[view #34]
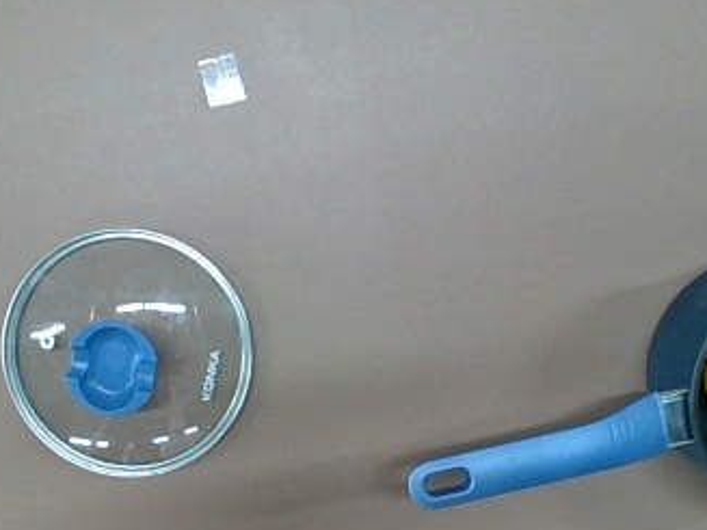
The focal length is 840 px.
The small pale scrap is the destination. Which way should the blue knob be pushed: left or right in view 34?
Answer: Right
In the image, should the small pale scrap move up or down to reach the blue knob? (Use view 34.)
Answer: Down
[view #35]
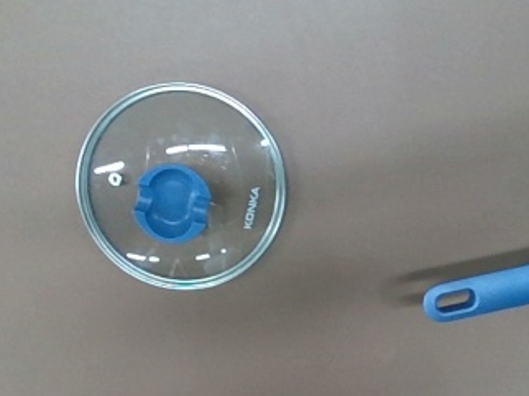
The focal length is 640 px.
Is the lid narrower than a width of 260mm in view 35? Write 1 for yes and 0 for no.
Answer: 1
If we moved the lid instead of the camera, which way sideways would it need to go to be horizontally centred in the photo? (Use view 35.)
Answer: Right
